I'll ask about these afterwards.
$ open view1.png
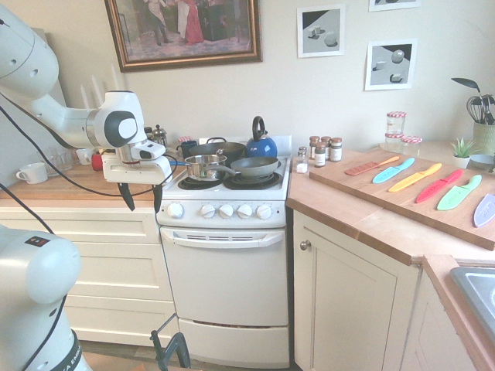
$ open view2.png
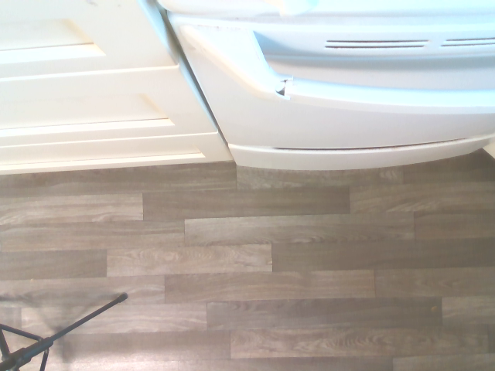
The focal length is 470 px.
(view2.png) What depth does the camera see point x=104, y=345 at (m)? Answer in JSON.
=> {"estimate_m": 1.39}
